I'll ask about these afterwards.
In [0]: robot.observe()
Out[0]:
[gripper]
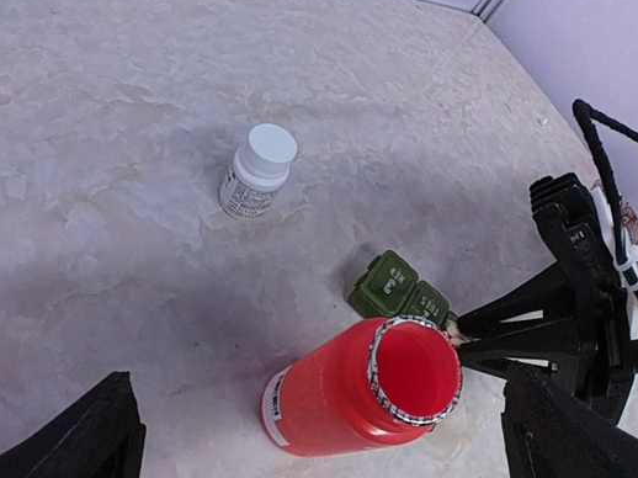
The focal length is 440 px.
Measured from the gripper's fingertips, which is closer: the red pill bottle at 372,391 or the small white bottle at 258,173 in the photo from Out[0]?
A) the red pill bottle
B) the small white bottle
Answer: A) the red pill bottle
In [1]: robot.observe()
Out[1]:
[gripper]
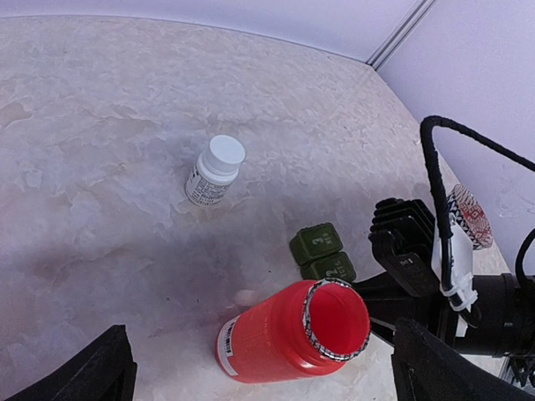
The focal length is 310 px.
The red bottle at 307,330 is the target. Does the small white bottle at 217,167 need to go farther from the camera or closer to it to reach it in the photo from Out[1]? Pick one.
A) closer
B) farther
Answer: A) closer
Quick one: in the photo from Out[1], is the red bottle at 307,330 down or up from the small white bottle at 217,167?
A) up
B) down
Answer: B) down
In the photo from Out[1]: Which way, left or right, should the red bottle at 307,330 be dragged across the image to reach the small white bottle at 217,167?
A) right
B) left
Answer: B) left
